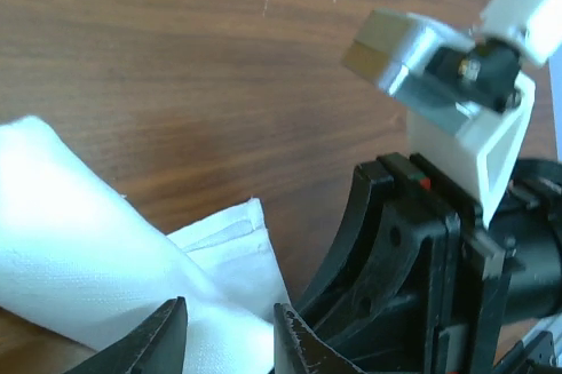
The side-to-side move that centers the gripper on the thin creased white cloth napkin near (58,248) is 57 mm to the left.
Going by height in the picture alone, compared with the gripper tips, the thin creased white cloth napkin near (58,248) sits higher.
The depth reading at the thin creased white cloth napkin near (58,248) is 148 mm.
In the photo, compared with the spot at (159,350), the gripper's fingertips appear higher.
